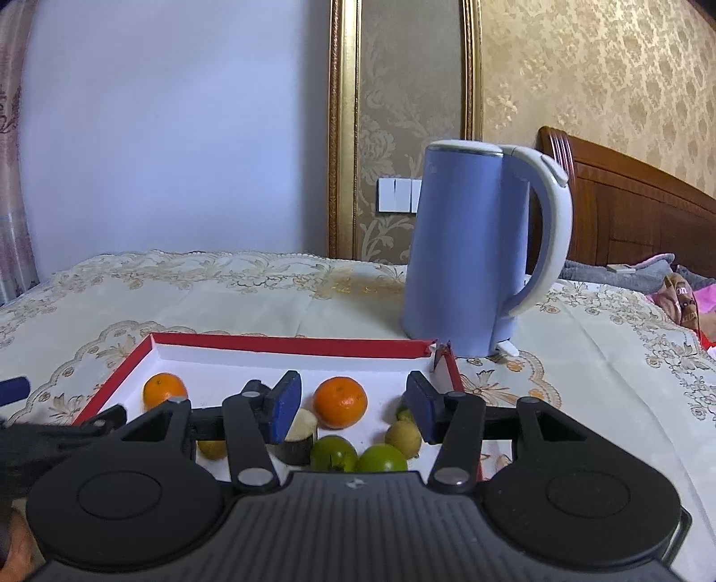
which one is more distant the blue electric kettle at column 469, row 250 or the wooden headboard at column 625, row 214 The wooden headboard
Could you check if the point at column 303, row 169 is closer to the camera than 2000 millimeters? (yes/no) Yes
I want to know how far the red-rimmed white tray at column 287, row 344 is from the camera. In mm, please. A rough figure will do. 330 millimeters
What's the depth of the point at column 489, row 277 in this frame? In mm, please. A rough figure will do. 326 millimeters
